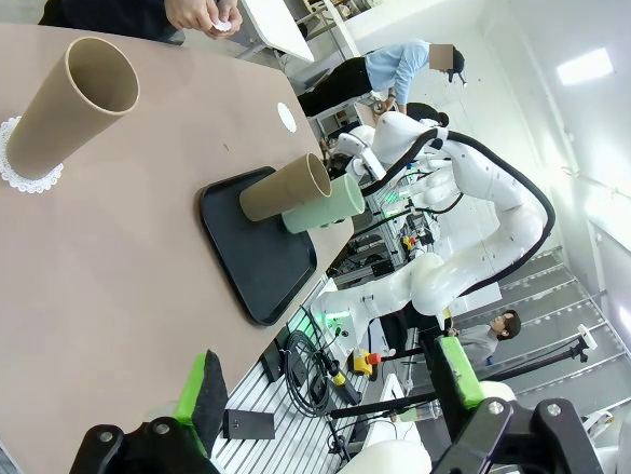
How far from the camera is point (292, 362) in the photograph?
3.088 feet

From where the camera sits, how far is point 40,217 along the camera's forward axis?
348 millimetres

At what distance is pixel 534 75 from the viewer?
373.0 cm

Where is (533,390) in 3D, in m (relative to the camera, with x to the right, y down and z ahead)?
(2.094, 1.460, 3.140)

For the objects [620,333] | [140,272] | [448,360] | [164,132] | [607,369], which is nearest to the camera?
[448,360]

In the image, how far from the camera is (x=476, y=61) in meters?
4.31

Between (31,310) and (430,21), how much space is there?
4.69 meters

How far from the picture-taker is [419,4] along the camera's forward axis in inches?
144.95

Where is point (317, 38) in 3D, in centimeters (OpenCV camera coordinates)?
(3.4, -207.6, 373.3)

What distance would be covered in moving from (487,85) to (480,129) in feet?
1.87

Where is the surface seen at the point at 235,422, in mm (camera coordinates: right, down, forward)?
(-153, 361, 691)

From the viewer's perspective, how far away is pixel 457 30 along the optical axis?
412.1 centimetres

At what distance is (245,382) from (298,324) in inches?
11.29

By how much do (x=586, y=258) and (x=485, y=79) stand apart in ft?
8.33

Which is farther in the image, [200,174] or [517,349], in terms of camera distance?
[517,349]

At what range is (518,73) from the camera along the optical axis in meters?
4.11

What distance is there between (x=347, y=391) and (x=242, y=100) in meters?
0.88

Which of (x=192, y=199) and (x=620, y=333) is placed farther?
(x=620, y=333)

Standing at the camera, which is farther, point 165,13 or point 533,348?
point 533,348

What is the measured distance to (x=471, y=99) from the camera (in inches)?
175.54

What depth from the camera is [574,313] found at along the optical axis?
12.374ft

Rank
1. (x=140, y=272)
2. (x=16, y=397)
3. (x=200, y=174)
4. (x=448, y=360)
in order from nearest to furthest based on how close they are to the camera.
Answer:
(x=448, y=360), (x=16, y=397), (x=140, y=272), (x=200, y=174)

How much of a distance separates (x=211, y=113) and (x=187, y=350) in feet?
1.56
